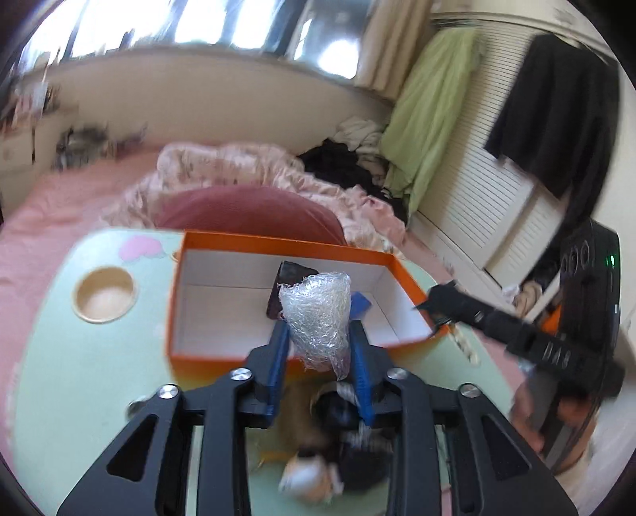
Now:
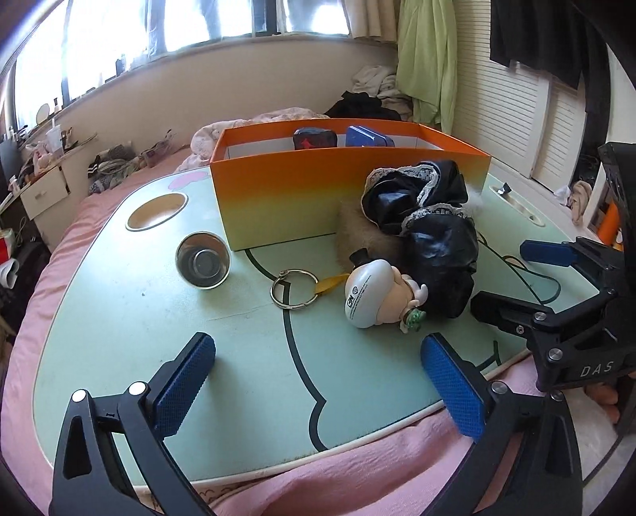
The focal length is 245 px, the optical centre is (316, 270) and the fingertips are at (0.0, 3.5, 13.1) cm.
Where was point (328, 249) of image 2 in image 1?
[276, 421]
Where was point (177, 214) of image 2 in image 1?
[124, 317]
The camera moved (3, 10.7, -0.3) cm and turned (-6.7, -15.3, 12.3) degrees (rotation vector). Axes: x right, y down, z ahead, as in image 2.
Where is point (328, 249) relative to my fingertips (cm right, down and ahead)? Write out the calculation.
In image 1: (276, 421)
Lens distortion: too large to triangulate
Estimated depth ~ 17.7 cm
Right of the camera = (x - centre x) * depth / focal length = (328 - 316) * 17.7 / 245 = 0.9 cm
Down from the camera = (y - centre y) * depth / focal length = (249 - 270) * 17.7 / 245 = -1.5 cm
Offset = (right, down, depth) - fingertips = (0.9, -1.5, 17.7) - (0.0, 3.5, 13.1) = (0.9, -5.0, 4.6) cm
Would the fingertips close on that exact spot? no
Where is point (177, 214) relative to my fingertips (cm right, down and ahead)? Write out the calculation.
In image 1: (124, 317)
Lens distortion: too large to triangulate
Estimated depth ~ 21.6 cm
Right of the camera ~ -14.2 cm
Down from the camera ~ -5.8 cm
Offset = (right, down, depth) - fingertips = (-14.2, -5.8, 21.6) - (0.0, 3.5, 13.1) = (-14.2, -9.3, 8.5) cm
Would the fingertips close on that exact spot? no
